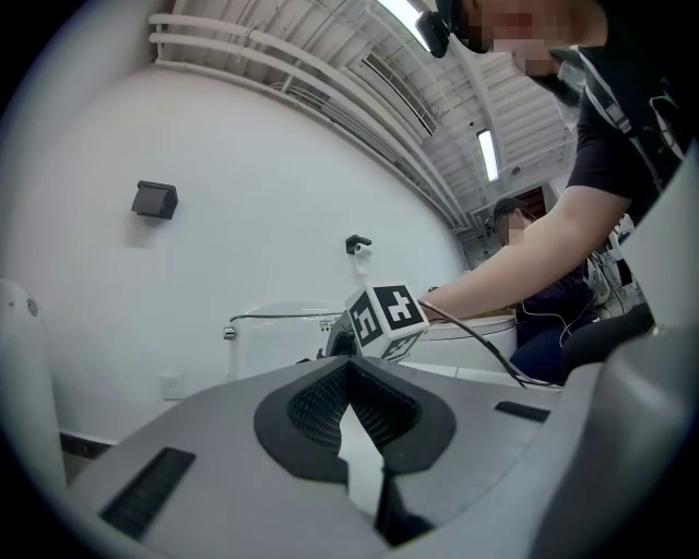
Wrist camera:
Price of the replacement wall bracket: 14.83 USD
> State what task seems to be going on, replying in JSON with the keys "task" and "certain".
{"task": "a person reaching forward with one arm, apparently handling equipment next to a white fixture", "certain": false}
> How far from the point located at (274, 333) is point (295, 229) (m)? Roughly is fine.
The distance is about 0.7 m.
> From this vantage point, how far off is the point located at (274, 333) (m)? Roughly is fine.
It's about 0.4 m away.
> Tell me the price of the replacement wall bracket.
14.83 USD
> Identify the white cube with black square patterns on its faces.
It is a cube of fiducial markers, the kind used for visual tracking.
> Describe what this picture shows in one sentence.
A fisheye view from a gripper shows a white-walled room with pipes along the ceiling, where a person in a dark short-sleeved top reaches toward a cube with black-and-white markers while another person in a dark cap is in the background.
